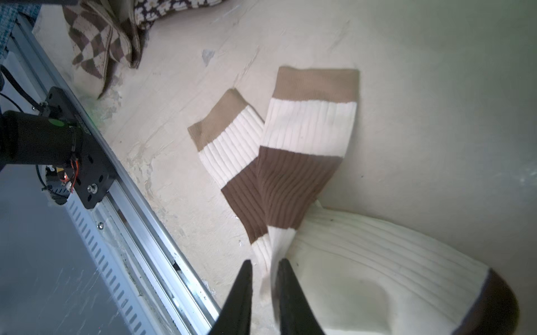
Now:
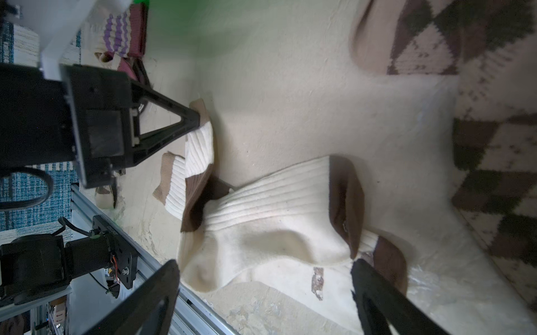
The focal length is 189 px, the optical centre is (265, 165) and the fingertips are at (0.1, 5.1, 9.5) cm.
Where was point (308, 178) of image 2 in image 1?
[444, 266]
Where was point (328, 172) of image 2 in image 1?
[481, 284]
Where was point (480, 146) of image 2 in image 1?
out of view
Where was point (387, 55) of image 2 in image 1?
out of view
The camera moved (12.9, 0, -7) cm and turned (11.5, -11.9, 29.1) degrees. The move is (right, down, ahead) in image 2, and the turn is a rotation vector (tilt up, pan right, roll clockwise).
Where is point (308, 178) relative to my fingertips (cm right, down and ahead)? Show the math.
Match in image 1: (444, 266)
Lens distortion: small
With the camera's turn undone = (444, 266) rotated by (-11.5, 11.9, -29.1) degrees = (620, 198)
Disparity in x = 620 − 308 = 312 px
Pixels from centre = 620 − 265 = 355 px
Depth = (focal length × move right − pixels from centre × move ahead) ÷ disparity = (189 × 12.9 − 355 × (-7)) ÷ 312 = (2438.1 − (-2485)) ÷ 312 = 4923.1 ÷ 312 = 15.8 cm
Right of the camera = (x − centre x) × depth ÷ focal length = (308 − 265) × 15.8 ÷ 189 = 3.6 cm
Down from the camera = (y − centre y) × depth ÷ focal length = (178 − 165) × 15.8 ÷ 189 = 1.1 cm
From the fingertips = (right, down, depth) − fingertips = (3.6, 1.1, 15.8) − (0.1, 5.1, 9.5) = (3.5, -4.0, 6.3) cm
Is that point where the fingertips would close? no
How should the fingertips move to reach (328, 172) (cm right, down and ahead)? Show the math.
Match in image 1: (481, 284)
Lens distortion: small
With the camera's turn undone = (481, 284) rotated by (-11.5, 11.9, -29.1) degrees = (711, 196)
Disparity in x = 711 − 328 = 383 px
Pixels from centre = 711 − 265 = 446 px
Depth = (focal length × move right − pixels from centre × move ahead) ÷ disparity = (189 × 12.9 − 446 × (-7)) ÷ 383 = (2438.1 − (-3122)) ÷ 383 = 5560.1 ÷ 383 = 14.5 cm
Right of the camera = (x − centre x) × depth ÷ focal length = (328 − 265) × 14.5 ÷ 189 = 4.8 cm
Down from the camera = (y − centre y) × depth ÷ focal length = (172 − 165) × 14.5 ÷ 189 = 0.5 cm
From the fingertips = (right, down, depth) − fingertips = (4.8, 0.5, 14.5) − (0.1, 5.1, 9.5) = (4.7, -4.6, 5.0) cm
Is that point where the fingertips would close? no
